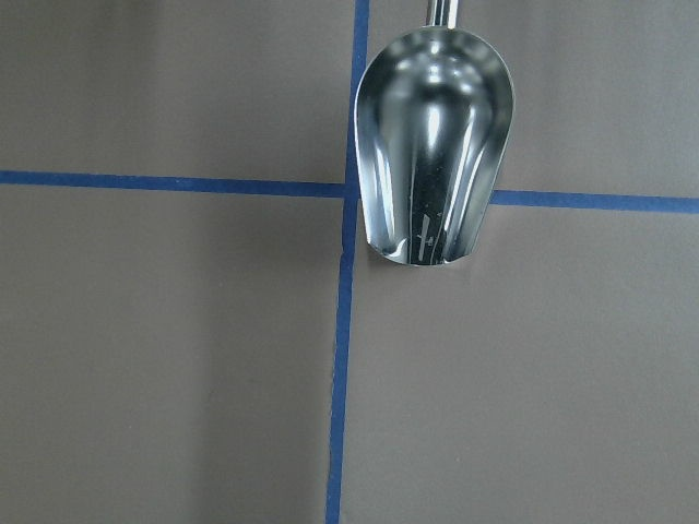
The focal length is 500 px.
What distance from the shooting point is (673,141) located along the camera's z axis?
0.336m

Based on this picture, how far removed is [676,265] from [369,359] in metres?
0.215

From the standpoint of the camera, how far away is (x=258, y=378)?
36.1cm

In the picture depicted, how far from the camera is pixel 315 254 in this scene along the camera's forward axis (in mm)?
358

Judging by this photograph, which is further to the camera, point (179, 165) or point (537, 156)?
point (179, 165)

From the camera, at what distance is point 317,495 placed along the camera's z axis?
1.170 ft

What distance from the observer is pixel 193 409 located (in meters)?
0.365

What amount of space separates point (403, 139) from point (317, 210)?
0.079 meters

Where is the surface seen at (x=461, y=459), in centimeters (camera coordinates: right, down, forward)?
(7.6, 13.7, 34.8)

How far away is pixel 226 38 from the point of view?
1.195 ft

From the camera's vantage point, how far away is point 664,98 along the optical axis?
13.24 inches

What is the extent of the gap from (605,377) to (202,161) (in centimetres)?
31.8

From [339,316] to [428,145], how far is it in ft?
0.430

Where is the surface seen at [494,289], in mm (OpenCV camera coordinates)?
(98, 20, 346)

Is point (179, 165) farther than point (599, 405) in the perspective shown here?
Yes

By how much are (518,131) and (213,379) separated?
276mm

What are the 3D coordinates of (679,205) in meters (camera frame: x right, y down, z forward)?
(0.219, -0.036, 0.335)

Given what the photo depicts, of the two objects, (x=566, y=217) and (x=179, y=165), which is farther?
(x=179, y=165)

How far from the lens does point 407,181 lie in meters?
0.329

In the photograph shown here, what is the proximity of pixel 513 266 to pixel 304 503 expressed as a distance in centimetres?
22.2

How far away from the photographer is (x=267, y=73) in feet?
1.186
